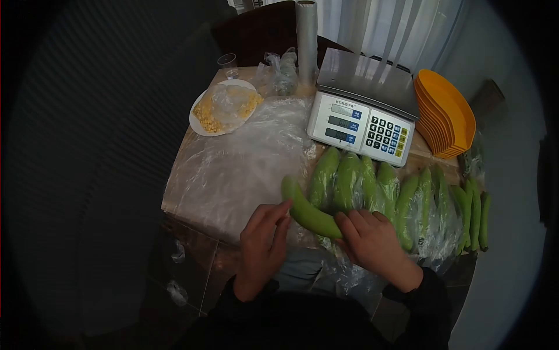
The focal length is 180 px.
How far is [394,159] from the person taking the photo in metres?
0.39

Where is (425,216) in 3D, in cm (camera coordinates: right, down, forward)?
(37.5, 9.1, 33.7)

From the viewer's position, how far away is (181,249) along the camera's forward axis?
111.3 centimetres

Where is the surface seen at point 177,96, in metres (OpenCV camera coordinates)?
(-0.759, -0.632, 1.081)

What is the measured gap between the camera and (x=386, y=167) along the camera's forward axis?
0.38m

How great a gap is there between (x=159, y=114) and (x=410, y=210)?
4.661 feet

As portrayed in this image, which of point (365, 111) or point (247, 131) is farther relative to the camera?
point (247, 131)

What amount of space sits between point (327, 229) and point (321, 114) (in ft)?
0.91

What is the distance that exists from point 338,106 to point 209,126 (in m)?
0.37

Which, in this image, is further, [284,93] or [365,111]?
[284,93]

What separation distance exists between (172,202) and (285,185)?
0.35 m

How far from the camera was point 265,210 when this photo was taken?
269mm

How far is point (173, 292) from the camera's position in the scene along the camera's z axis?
995 mm

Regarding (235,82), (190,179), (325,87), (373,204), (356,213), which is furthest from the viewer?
(235,82)

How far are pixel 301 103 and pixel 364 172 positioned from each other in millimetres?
256

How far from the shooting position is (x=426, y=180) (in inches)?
14.20

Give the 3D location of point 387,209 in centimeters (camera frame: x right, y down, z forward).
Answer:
(25.0, 6.6, 35.1)

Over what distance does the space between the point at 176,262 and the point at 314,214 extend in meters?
1.31

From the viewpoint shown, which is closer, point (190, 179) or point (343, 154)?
point (343, 154)

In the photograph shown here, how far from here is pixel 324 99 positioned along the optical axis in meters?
0.41

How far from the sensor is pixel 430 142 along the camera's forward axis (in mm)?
403

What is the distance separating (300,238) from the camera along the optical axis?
1.313 ft

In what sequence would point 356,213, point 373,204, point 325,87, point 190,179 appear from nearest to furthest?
point 356,213 → point 373,204 → point 325,87 → point 190,179
